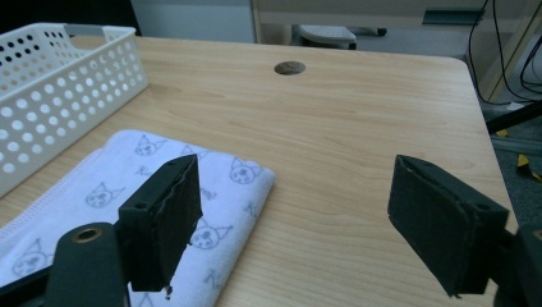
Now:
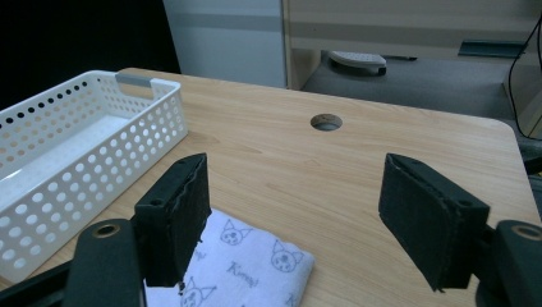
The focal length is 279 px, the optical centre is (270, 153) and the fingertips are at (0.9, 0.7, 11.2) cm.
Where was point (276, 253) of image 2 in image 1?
[235, 169]
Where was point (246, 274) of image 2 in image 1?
[204, 188]
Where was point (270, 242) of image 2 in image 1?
[228, 160]
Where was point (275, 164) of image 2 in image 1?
[238, 105]
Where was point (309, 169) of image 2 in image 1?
[272, 107]
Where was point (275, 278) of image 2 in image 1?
[233, 189]
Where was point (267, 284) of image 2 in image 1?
[226, 195]
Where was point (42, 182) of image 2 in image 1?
out of view
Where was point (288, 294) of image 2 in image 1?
[246, 202]
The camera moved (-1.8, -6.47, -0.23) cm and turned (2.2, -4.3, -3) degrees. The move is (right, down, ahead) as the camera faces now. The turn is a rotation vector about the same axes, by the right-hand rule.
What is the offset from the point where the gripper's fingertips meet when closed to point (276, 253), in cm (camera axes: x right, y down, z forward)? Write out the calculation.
Same point in image 1: (235, 169)
Lens distortion: small
Corrected for the turn = (235, 169) rotated by (-2.2, 4.3, 3) degrees = (255, 178)
Parallax in y = 178 - 253 = -75 px
Pixels from centre = 178 - 153 = 25 px
Depth = (focal length * move down - pixels from centre * move ahead) / parallax = (279 * (-6.47) - 25 * (-0.23)) / (-75) = (-1805.13 - (-5.75)) / (-75) = -1799.38 / (-75) = 24.0 cm
Right of the camera = (x - centre x) * depth / focal length = (276 - 270) * 24.0 / 279 = 0.5 cm
Down from the camera = (y - centre y) * depth / focal length = (253 - 153) * 24.0 / 279 = 8.6 cm
From the fingertips = (right, down, depth) - fingertips = (0.5, 8.6, 24.0) - (0.9, 0.7, 11.2) = (-0.4, 7.9, 12.8) cm
Between the fingers? no
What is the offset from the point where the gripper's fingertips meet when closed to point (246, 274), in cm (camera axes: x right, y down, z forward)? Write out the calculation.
Same point in image 1: (204, 188)
Lens distortion: small
Corrected for the turn = (204, 188) rotated by (-2.2, 4.3, 3) degrees = (223, 195)
Parallax in y = 195 - 274 = -79 px
Pixels from centre = 195 - 153 = 42 px
Depth = (focal length * move down - pixels from centre * move ahead) / parallax = (279 * (-6.47) - 42 * (-0.23)) / (-79) = (-1805.13 - (-9.66)) / (-79) = -1795.47 / (-79) = 22.7 cm
Right of the camera = (x - centre x) * depth / focal length = (246 - 270) * 22.7 / 279 = -2.0 cm
Down from the camera = (y - centre y) * depth / focal length = (274 - 153) * 22.7 / 279 = 9.8 cm
From the fingertips = (right, down, depth) - fingertips = (-2.0, 9.8, 22.7) - (0.9, 0.7, 11.2) = (-2.9, 9.1, 11.5) cm
Between the fingers? no
